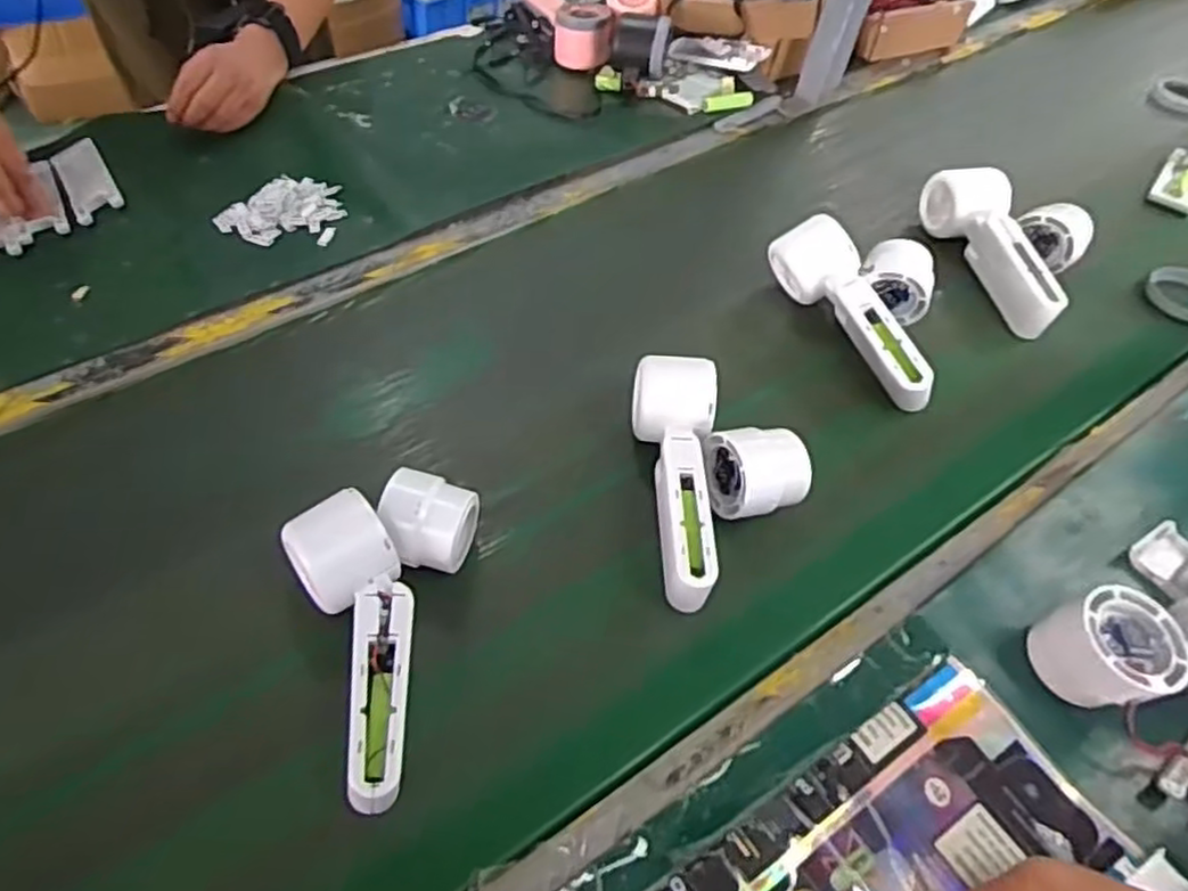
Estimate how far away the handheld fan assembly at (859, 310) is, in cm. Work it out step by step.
Opposite edges: (796, 225), (913, 413)
Physical size ≈ 16.8 cm
Size in the image = √((913 - 796)² + (413 - 225)²) = 221 px
Focal length ≈ 790 px
Depth = focal length × physical size / size in the image = 790 × 16.8 / 221 = 60.1 cm
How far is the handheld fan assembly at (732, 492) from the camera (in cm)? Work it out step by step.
Opposite edges: (648, 354), (700, 610)
Physical size ≈ 16.5 cm
Size in the image = √((700 - 648)² + (610 - 354)²) = 261 px
Depth = focal length × physical size / size in the image = 790 × 16.5 / 261 = 49.9 cm
